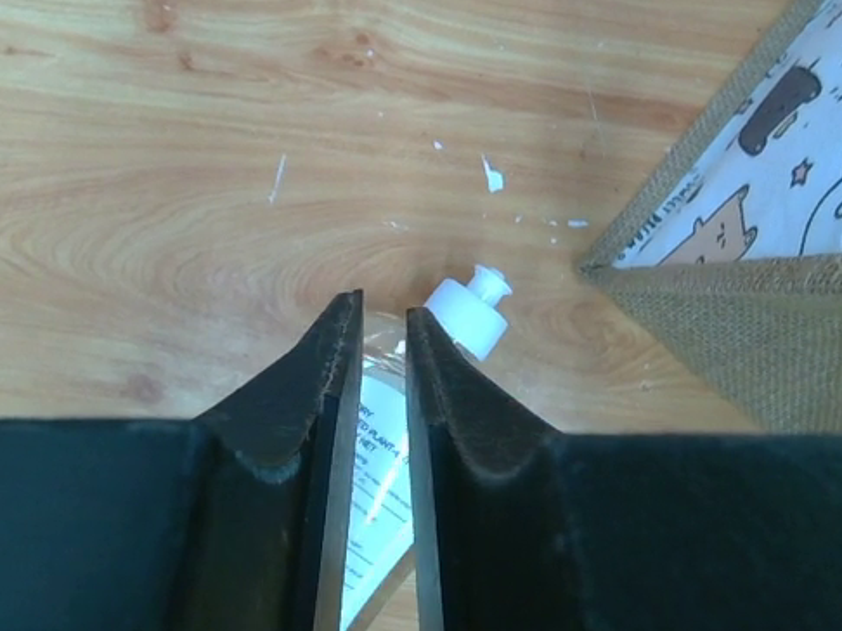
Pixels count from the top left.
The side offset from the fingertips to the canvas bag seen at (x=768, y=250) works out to 10.8 centimetres to the right.
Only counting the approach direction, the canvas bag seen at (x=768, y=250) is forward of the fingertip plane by 3.9 centimetres.
